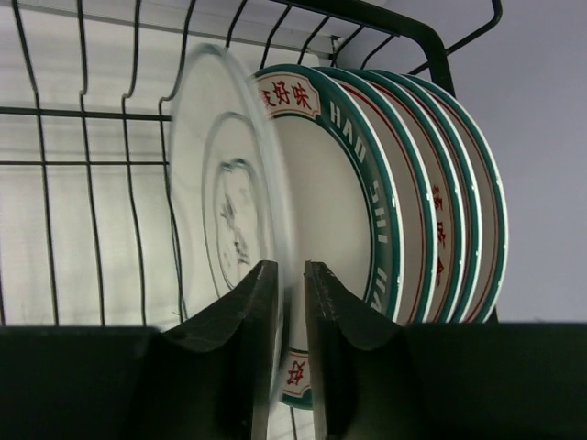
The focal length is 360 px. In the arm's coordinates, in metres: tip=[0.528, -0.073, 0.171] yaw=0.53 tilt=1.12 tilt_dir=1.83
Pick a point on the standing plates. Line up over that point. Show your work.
Standing plates: at (435, 181)
Where the gripper would land: (196, 278)
Error right in the image ≈ 0.063 m
Error up in the image ≈ 0.041 m
Image right, in the arm's axes = (cos(yaw), sin(yaw)) = (cos(0.53), sin(0.53)) = (0.863, 0.506)
Image up, in the arm's axes = (-sin(yaw), cos(yaw)) = (-0.506, 0.863)
Move = error right · image right + error up · image up = 0.063 · (0.863, 0.506) + 0.041 · (-0.506, 0.863) = (0.034, 0.067) m
Target = tip + move = (0.528, -0.073) + (0.034, 0.067) = (0.562, -0.006) m
Length of the move = √(0.034² + 0.067²) = 0.075 m
Lined up before moving (within 0.02 m)? 0.075 ≥ 0.02, so no
